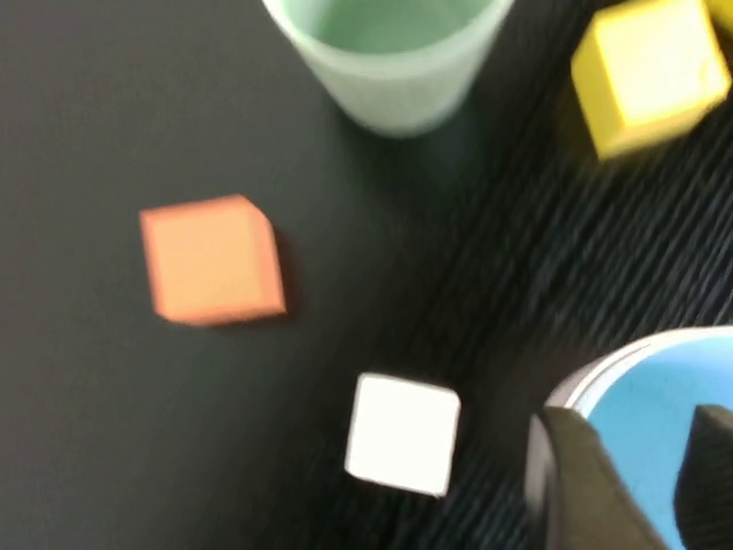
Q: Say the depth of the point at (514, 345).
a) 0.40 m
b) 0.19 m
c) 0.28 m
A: c)
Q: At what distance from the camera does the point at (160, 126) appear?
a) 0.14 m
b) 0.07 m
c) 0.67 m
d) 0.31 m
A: d)
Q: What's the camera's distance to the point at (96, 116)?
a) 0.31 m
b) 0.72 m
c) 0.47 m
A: a)
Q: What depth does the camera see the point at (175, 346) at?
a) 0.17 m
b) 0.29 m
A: b)
